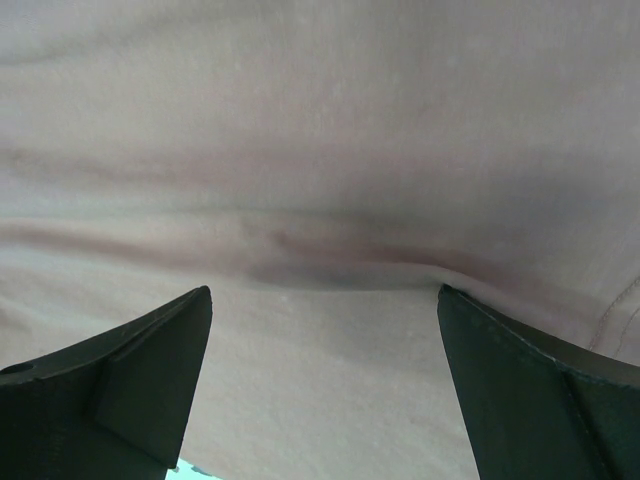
Q: Could you tell me how far apart the point at 62,427 and the point at 77,353 really are?
A: 0.021 metres
Q: Tell me the distance from the camera to the point at 498,280.
A: 0.139 metres
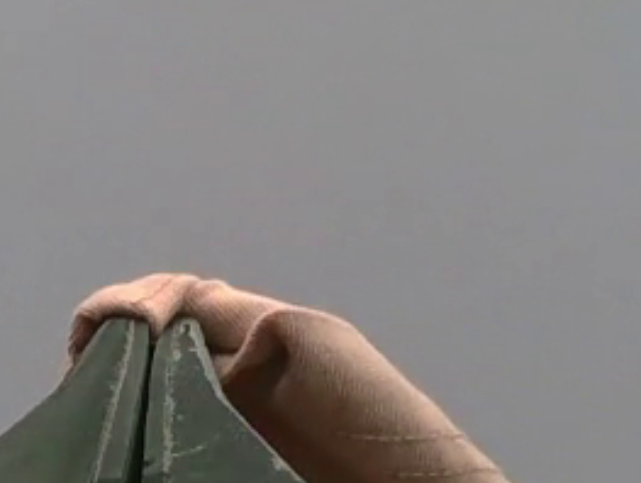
Q: Could you tell me how far apart the point at 595,118 and the point at 498,332 really are?
A: 0.154 metres
Q: Tell me the distance from the camera to the point at 595,118.
A: 0.641 metres
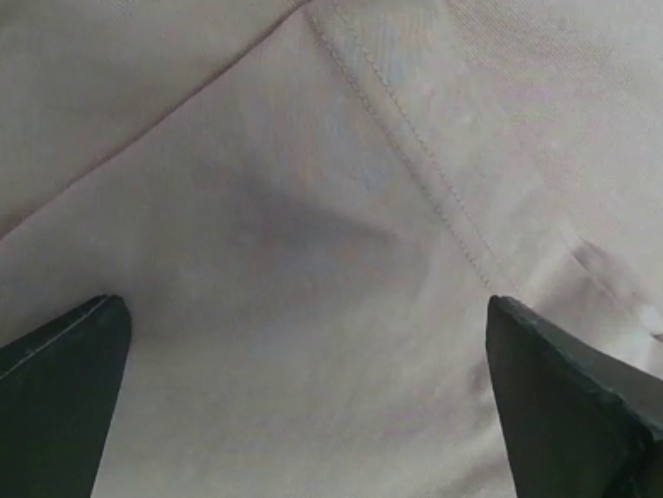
Q: Could you tell me how far apart the point at 14,156 and the point at 62,176 really are?
A: 0.010 metres
Q: Tell me the distance from the camera to the point at 651,181.
A: 0.195 metres
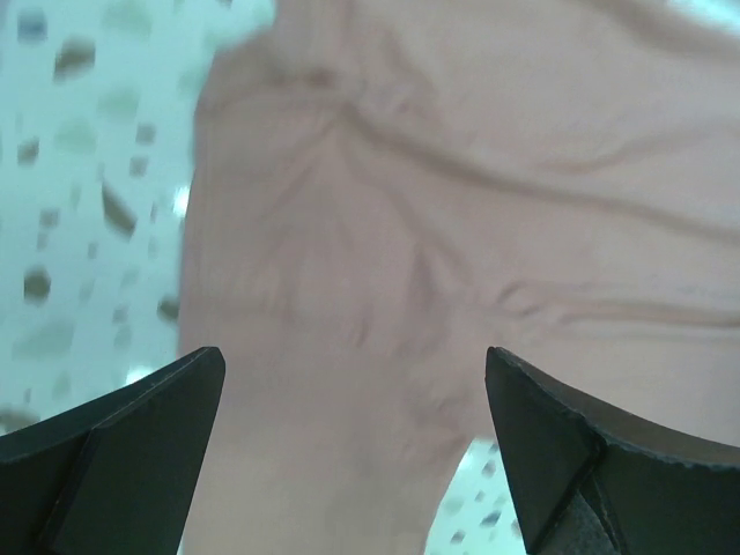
Q: Could you tell me how far apart the point at 334,379 and the point at 137,230 really are?
A: 0.153 metres
Q: Tell me the distance from the camera to the point at 334,379.
A: 0.300 metres
